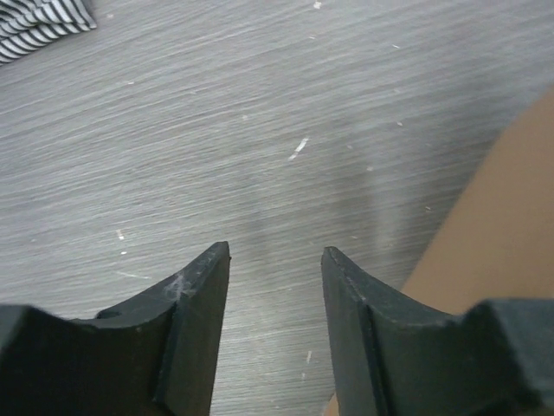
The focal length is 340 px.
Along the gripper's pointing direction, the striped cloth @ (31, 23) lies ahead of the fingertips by 25.6 centimeters.
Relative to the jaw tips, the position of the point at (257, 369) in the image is lower.
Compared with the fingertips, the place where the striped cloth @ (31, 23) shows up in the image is higher.
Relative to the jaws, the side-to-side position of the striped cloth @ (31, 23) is 23.3 centimeters to the left.
